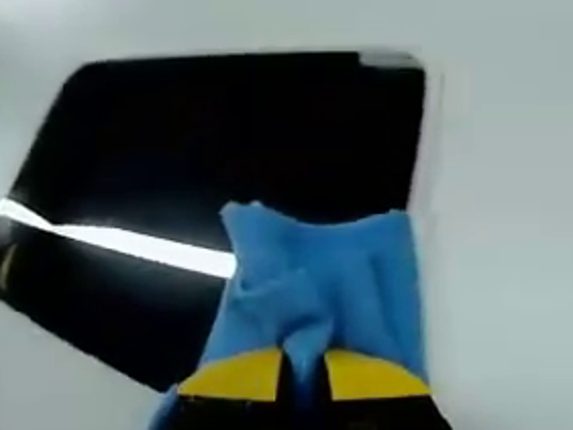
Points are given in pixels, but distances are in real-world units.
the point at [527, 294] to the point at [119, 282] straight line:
16.1 cm
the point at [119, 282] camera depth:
17.8 cm
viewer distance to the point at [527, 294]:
12.7 cm
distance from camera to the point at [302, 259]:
12.6 cm
